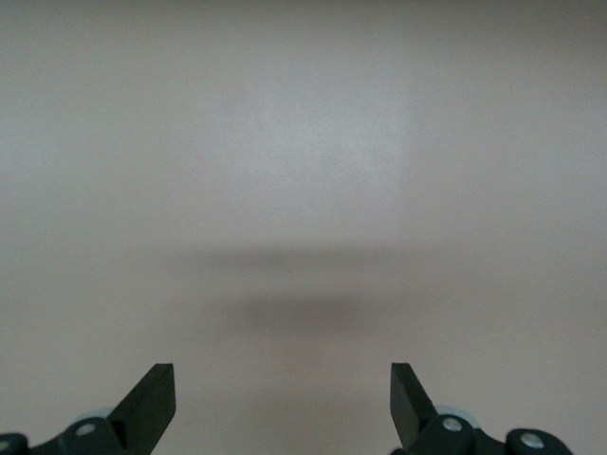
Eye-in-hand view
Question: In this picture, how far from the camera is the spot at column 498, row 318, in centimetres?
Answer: 51.5 centimetres.

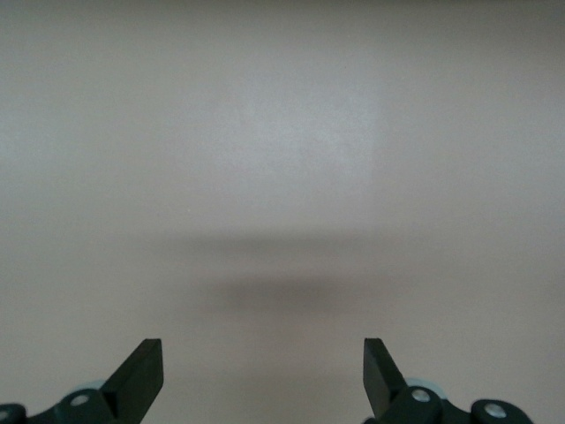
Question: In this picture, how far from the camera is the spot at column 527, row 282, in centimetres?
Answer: 51.5 centimetres.

